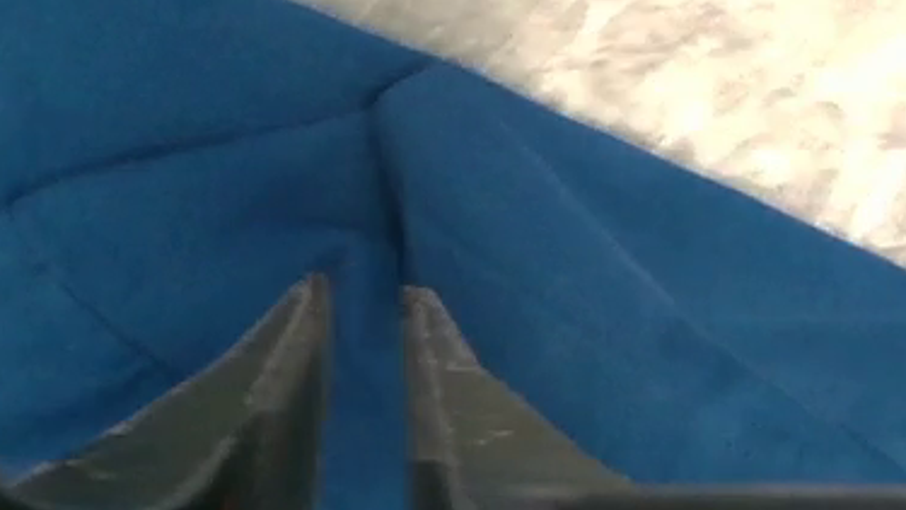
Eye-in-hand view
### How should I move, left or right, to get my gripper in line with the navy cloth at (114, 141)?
left

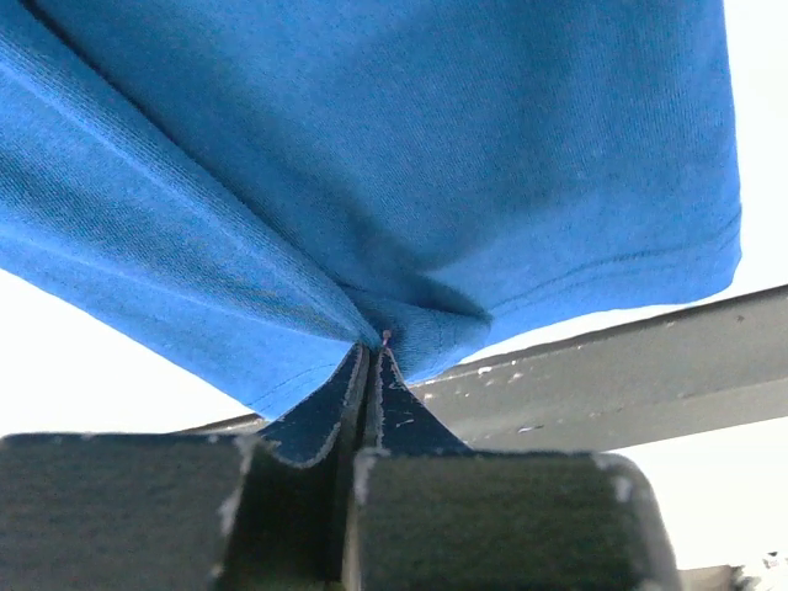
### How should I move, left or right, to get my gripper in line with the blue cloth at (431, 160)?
right

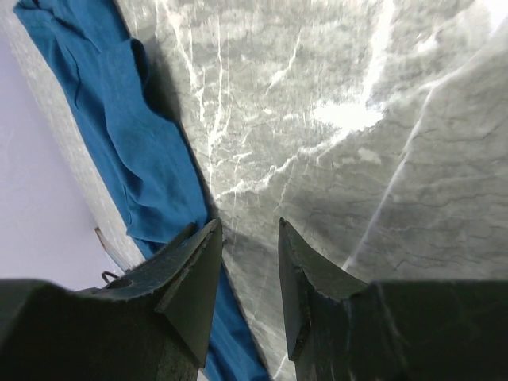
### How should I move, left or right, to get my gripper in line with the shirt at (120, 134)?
left

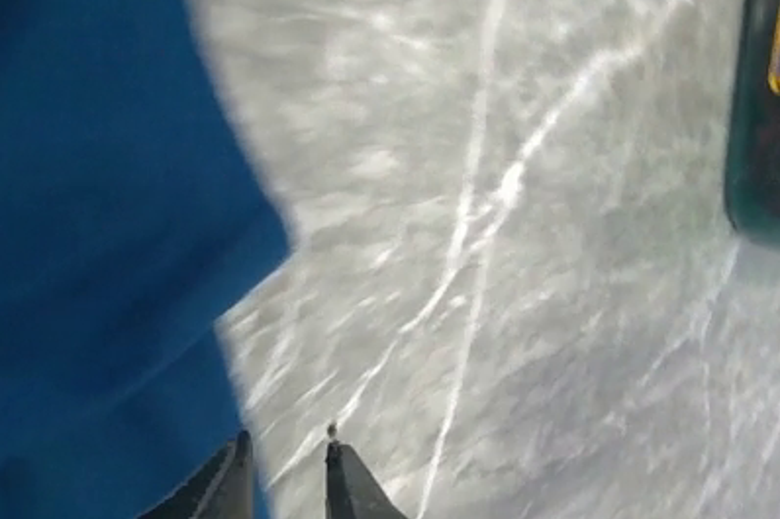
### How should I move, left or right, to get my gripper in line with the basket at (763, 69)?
right

